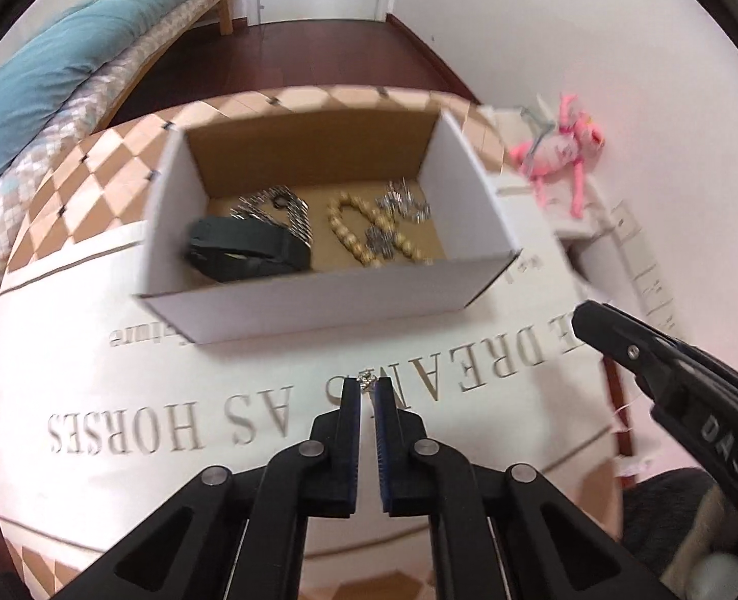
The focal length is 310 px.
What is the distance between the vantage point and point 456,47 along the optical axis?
1.015m

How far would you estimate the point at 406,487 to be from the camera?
0.064 metres

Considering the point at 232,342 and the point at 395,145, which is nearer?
the point at 232,342

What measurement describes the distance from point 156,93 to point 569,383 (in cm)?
173.6

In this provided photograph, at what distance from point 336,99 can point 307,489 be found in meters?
0.343

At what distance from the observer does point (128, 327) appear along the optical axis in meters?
0.166

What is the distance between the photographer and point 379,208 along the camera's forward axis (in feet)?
0.744

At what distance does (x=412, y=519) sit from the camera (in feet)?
0.480

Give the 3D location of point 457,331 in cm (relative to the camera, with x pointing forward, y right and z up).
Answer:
(19.7, 5.7, -2.0)

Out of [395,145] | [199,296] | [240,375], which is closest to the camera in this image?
[199,296]

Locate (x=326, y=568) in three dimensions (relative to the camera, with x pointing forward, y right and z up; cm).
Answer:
(12.8, -2.3, -15.2)

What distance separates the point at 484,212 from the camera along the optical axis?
0.531 feet

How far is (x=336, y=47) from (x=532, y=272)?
170.5 centimetres

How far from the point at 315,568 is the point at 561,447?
179mm

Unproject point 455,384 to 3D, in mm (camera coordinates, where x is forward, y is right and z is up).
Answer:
(183, 53, -52)

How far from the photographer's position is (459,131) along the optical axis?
17.4 centimetres

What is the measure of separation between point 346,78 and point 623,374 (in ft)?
4.770

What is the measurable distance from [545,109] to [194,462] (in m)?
0.990

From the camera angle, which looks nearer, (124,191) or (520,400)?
(520,400)

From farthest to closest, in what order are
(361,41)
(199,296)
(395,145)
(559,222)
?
(361,41)
(559,222)
(395,145)
(199,296)

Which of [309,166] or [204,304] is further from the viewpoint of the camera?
[309,166]

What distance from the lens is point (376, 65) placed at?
3.906 feet

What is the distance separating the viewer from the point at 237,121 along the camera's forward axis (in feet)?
0.521
